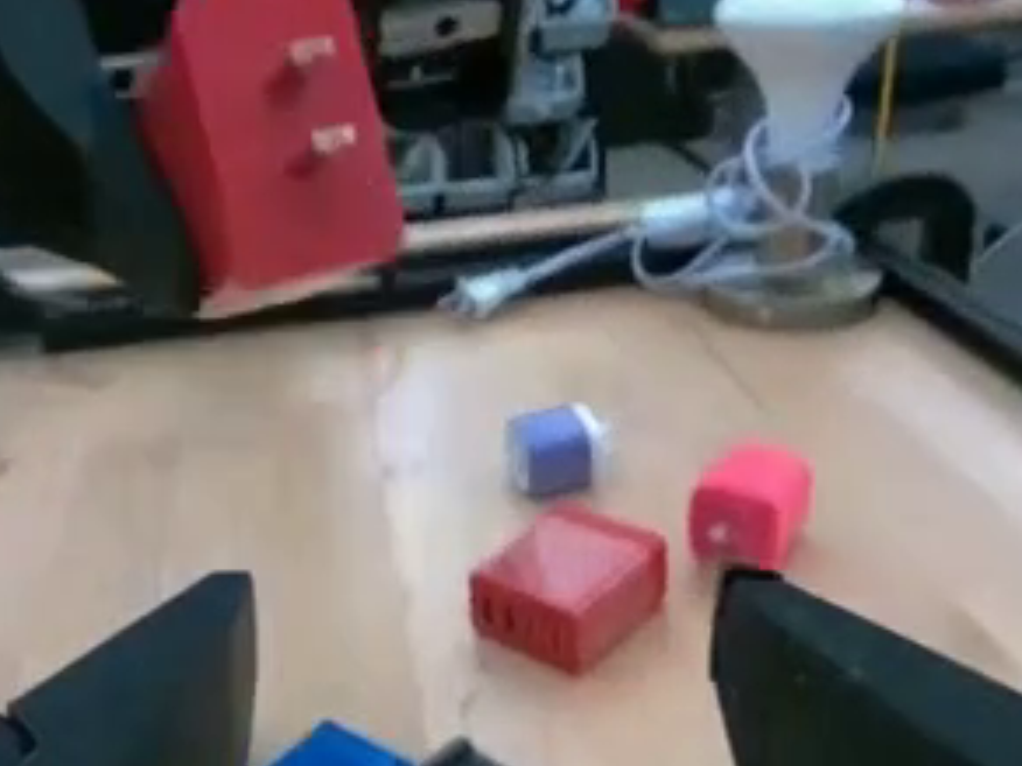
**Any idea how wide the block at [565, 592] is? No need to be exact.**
I'd estimate 5 cm.

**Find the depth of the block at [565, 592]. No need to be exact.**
It's 37 cm away.

